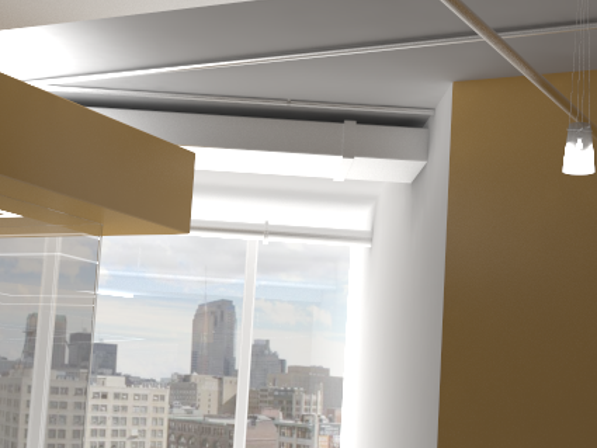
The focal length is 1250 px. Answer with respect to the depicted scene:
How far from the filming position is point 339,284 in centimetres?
1774

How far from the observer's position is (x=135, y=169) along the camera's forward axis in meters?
9.77

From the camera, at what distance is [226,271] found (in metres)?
17.7

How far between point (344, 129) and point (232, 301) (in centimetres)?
706

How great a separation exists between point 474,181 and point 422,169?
1630 mm

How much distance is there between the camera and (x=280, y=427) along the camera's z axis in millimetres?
17376

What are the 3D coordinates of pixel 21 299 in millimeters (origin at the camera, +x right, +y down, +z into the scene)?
(-2083, 571, 9251)

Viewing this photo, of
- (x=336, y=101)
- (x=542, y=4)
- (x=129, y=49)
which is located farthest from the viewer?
(x=336, y=101)

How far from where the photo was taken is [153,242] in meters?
17.7

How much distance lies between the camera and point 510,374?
9291 mm

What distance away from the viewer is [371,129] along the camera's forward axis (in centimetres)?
1100

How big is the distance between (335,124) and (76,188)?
2799mm

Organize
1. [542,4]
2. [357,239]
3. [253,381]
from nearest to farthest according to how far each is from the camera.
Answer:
[542,4], [357,239], [253,381]

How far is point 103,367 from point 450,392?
8834mm

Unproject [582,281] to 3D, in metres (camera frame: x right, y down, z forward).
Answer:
(2.04, 0.42, 9.17)

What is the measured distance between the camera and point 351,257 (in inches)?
699

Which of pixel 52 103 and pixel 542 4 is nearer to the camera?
pixel 542 4

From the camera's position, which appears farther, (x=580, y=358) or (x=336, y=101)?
(x=336, y=101)

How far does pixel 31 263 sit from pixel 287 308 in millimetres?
8538

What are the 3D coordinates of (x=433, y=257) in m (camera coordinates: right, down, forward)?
(1.09, 0.28, 10.27)

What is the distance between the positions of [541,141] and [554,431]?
2.15m

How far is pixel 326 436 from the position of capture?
17.4 m
